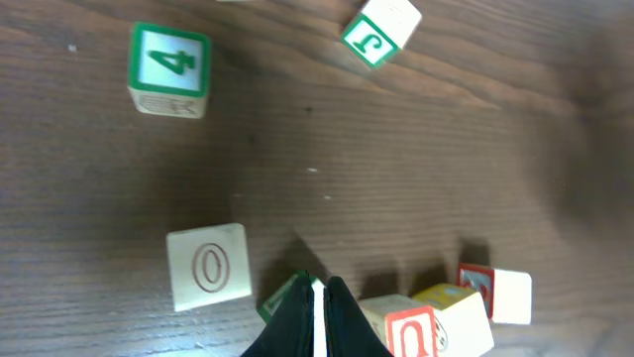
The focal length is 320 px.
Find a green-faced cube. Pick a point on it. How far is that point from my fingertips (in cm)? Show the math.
Where the fingertips would meet: at (316, 293), depth: about 9.5 cm
Green-faced cube: at (170, 51), depth: about 13.3 cm
Forward = object depth - fingertip depth = 13.3 - 9.5 = 3.8 cm
Right of the fingertips: about -6.1 cm
Down from the fingertips: about -8.7 cm
Total distance = sqrt(forward^2 + right^2 + down^2) = sqrt(3.8^2 + (-6.1)^2 + (-8.7)^2) = 11.3 cm
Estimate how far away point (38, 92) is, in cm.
13.9
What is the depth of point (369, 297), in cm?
18.8
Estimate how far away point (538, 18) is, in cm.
28.7
